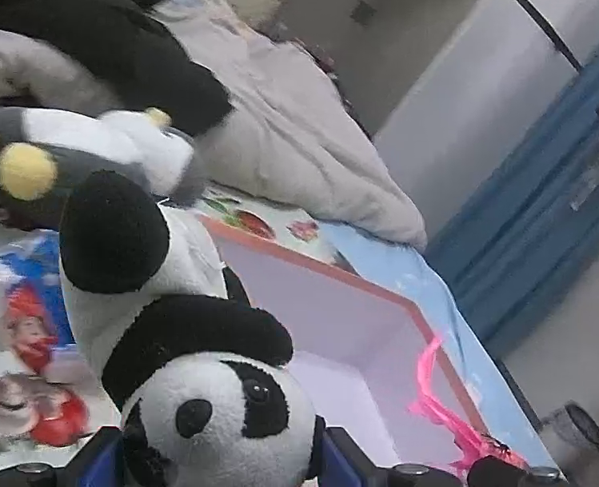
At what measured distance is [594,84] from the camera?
2.40 m

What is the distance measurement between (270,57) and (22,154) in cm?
102.0

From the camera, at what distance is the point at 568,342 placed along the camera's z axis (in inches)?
95.91

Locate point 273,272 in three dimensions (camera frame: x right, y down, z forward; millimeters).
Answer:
(-27, 30, 623)

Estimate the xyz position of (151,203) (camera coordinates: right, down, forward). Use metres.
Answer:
(-0.037, -0.011, 0.149)

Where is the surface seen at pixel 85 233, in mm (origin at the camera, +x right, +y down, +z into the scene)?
(-51, -3, 139)

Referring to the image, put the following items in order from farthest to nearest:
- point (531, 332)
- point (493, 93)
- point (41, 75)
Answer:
point (531, 332) > point (493, 93) > point (41, 75)

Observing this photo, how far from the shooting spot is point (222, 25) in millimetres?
1304

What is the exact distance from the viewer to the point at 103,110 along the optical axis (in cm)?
76.5

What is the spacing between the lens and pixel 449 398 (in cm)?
61.9

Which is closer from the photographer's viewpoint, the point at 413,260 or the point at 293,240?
the point at 293,240

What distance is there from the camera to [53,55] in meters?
0.71

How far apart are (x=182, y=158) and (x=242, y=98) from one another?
34.0 cm

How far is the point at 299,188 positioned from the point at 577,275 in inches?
74.34

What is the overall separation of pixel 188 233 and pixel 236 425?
0.06 meters

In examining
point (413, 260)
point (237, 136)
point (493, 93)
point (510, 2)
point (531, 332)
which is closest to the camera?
point (237, 136)

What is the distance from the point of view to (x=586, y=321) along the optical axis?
7.850 feet

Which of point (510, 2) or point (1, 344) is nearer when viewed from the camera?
point (1, 344)

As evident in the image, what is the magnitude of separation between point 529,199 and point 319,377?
220.1 cm

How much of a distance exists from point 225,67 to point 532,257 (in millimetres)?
1791

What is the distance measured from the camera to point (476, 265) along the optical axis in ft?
8.85

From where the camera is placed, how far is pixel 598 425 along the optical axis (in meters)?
2.22
